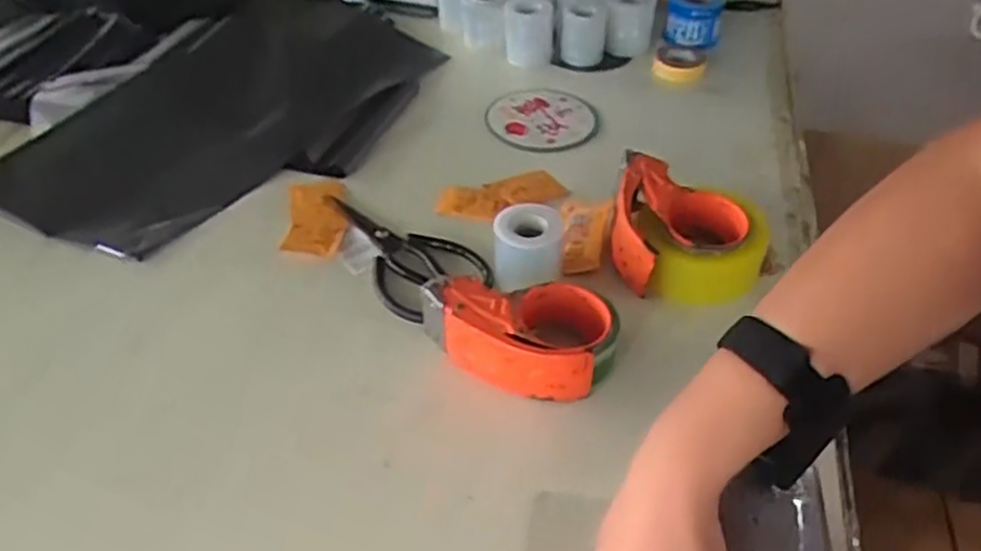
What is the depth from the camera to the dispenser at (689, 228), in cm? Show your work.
Edges: (611, 230), (769, 230)
Real span across the view ≈ 15.8 cm
Span in the image = 769 - 611 = 158 px
Focal length ≈ 750 px
Distance = focal length · real span / span in the image = 750 · 15.8 / 158 = 75.0 cm
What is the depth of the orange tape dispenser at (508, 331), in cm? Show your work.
Edges: (424, 321), (618, 331)
Real span across the view ≈ 16.5 cm
Span in the image = √((618 - 424)² + (331 - 321)²) = 194 px
Distance = focal length · real span / span in the image = 750 · 16.5 / 194 = 63.8 cm
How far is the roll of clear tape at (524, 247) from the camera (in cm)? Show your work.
Edges: (526, 203), (526, 288)
Real span across the view ≈ 8.1 cm
Span in the image = 288 - 203 = 85 px
Distance = focal length · real span / span in the image = 750 · 8.1 / 85 = 71.5 cm
